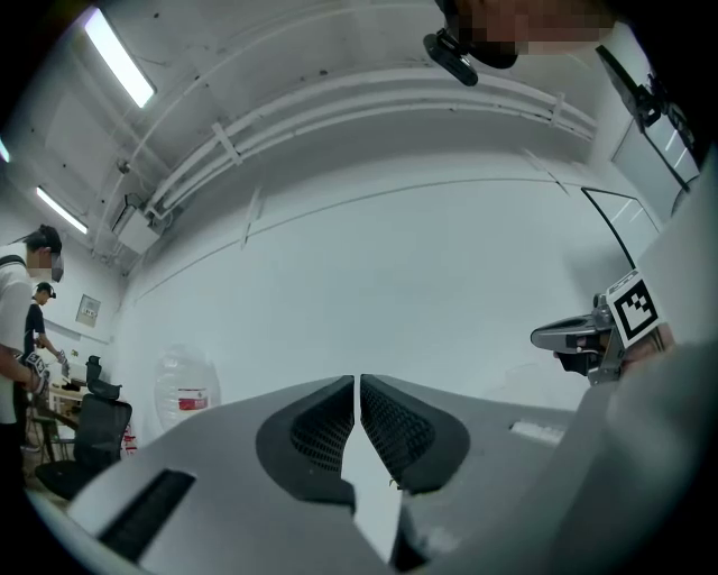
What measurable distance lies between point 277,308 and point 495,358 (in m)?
0.96

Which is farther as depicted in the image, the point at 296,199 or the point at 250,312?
the point at 296,199

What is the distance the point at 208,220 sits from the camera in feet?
4.67

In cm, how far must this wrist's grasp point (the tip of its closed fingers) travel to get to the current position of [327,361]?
59.0

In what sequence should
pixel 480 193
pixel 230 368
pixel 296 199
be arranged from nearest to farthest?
pixel 230 368, pixel 480 193, pixel 296 199

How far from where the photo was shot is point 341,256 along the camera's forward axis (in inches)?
32.27

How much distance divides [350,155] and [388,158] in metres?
0.36

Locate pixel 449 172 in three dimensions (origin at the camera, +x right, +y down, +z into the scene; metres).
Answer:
(0.620, -0.796, 0.932)

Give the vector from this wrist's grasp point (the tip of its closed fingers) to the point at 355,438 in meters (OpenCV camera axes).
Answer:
(-0.017, 0.483, 0.388)

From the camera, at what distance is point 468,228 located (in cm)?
73.6

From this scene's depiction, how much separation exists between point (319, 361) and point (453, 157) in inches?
65.54

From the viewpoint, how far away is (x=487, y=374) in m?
0.49

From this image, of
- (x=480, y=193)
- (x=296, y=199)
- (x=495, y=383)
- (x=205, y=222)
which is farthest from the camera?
(x=205, y=222)

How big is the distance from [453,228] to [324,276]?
680mm

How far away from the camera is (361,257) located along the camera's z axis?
0.79 metres

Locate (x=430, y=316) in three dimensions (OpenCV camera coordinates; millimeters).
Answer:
(281, 101, 623)

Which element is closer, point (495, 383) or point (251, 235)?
point (495, 383)

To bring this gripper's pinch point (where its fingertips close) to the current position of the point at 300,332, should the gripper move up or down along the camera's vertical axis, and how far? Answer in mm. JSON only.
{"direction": "down", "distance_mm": 135}

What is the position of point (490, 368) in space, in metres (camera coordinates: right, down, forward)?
(0.487, 0.289, 0.494)

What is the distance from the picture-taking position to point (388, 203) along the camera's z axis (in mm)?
902

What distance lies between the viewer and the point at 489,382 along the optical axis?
0.48m

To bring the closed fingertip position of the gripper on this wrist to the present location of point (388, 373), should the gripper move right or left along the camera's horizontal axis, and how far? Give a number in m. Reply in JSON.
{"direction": "right", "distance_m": 0.105}

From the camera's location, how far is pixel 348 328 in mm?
673

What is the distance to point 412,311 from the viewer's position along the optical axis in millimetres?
645

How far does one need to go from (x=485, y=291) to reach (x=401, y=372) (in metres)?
0.47

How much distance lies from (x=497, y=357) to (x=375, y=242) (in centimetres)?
72.3

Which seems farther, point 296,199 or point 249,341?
point 296,199
